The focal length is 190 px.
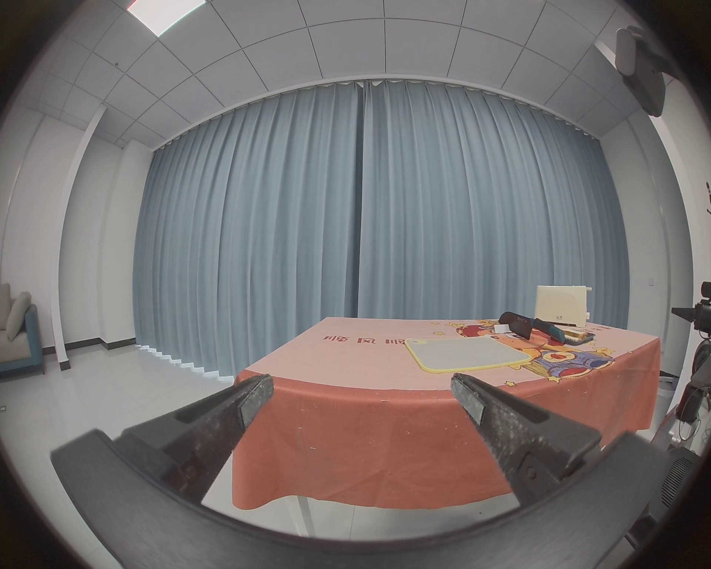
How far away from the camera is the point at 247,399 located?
7.1cm

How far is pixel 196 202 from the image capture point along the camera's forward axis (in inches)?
57.90

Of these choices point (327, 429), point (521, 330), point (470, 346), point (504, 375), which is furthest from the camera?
point (521, 330)

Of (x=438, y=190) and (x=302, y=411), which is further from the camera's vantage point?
(x=438, y=190)

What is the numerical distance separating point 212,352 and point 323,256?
134.8 cm

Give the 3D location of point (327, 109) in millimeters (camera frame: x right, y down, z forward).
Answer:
(-245, -1555, 1369)

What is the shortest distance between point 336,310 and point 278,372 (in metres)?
1.026

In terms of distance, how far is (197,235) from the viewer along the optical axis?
57.71 inches

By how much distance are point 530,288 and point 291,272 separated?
1.851m

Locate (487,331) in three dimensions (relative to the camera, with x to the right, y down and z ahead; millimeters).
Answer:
(446, 163, 567)

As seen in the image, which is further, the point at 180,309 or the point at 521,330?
the point at 180,309

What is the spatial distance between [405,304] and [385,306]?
14.4 cm

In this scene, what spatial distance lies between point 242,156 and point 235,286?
1.208 meters

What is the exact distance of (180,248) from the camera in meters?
1.491

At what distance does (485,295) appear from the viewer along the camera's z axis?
1.255 metres

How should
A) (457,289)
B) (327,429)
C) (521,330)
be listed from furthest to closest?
(457,289) → (521,330) → (327,429)

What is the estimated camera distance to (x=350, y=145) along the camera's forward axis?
4.360 ft

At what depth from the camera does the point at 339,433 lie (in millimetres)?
230

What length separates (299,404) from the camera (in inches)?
9.52

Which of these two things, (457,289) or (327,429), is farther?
(457,289)

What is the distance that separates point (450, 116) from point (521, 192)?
35.81 inches

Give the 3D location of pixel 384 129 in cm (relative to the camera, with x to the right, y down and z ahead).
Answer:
(24.4, -125.1, 131.4)

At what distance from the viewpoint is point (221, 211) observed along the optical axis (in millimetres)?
1439
